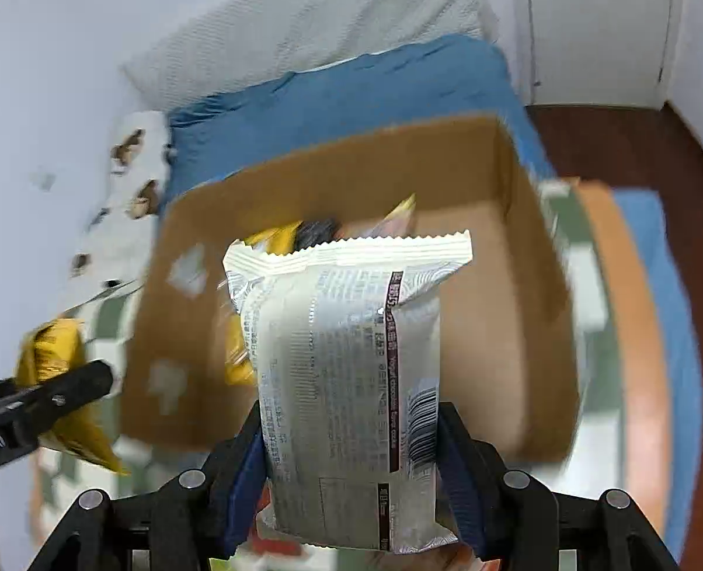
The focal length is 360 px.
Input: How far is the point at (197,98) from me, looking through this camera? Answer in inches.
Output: 57.3 inches.
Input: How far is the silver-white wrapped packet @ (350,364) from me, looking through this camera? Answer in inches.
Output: 3.7 inches.
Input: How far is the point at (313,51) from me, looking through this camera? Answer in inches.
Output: 50.7 inches.
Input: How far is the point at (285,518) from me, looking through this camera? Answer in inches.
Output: 3.9 inches.
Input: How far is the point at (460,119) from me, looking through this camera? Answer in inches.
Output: 10.4 inches.
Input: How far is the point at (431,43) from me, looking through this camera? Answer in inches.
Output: 45.3 inches.
